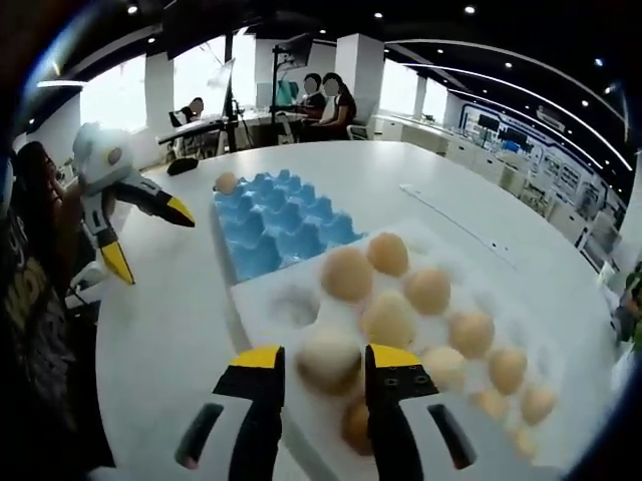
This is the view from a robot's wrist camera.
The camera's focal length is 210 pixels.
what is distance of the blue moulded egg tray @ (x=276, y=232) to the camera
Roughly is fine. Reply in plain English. Its depth is about 21 cm.
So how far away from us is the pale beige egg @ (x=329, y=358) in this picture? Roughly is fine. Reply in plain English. I'd estimate 11 cm.
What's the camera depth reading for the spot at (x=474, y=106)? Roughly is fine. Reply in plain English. The camera is 443 cm from the spot at (x=474, y=106).
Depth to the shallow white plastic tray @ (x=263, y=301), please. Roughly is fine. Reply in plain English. I'd estimate 15 cm.
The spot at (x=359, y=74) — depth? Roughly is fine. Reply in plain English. Somewhere near 303 cm.
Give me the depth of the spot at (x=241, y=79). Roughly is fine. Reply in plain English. 299 cm, roughly.
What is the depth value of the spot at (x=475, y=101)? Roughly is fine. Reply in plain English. The camera is 431 cm from the spot at (x=475, y=101).
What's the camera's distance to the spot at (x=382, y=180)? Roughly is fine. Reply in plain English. Depth: 45 cm.
